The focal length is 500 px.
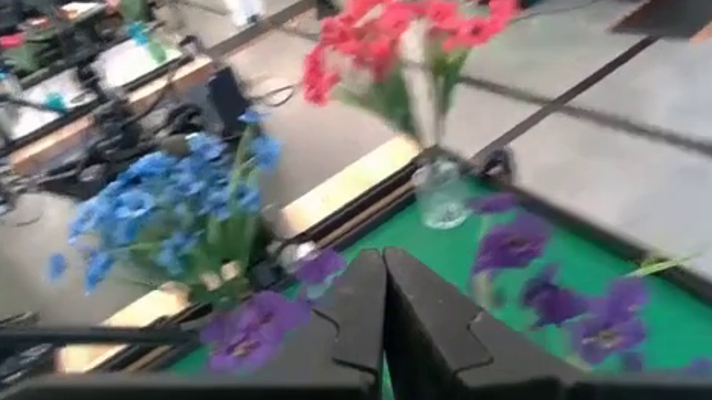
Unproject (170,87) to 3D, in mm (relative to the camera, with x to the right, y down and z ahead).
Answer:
(-680, -411, 1768)

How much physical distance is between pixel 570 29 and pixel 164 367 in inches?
114.69

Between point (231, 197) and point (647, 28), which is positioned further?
point (647, 28)

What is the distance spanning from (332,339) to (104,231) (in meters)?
0.51

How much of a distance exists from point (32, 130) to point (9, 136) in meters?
0.08

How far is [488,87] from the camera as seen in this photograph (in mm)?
2665

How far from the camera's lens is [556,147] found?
2.10m

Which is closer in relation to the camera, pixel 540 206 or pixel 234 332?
pixel 234 332

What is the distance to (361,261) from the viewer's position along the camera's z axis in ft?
0.31

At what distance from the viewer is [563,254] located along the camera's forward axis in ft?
2.13

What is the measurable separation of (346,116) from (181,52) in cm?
112.6

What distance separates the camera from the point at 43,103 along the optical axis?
1.89m

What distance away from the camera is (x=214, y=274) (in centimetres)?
56.8

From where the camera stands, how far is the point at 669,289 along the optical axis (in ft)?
1.87

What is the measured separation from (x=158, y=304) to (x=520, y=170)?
1.63 metres

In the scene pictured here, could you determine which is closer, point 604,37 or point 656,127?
point 656,127

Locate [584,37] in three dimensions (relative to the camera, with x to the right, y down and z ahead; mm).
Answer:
(1251, -895, 2743)

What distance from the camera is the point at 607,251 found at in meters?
0.63

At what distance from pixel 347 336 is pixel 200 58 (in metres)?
2.00

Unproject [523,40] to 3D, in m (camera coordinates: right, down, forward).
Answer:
(0.986, -0.946, 2.944)

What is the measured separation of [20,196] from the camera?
1.77 metres

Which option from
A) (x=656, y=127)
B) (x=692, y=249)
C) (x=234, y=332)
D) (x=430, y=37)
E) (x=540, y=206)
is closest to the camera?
(x=234, y=332)

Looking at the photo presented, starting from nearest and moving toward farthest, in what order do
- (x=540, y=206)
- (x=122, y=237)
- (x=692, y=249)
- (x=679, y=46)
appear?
(x=122, y=237) < (x=540, y=206) < (x=692, y=249) < (x=679, y=46)
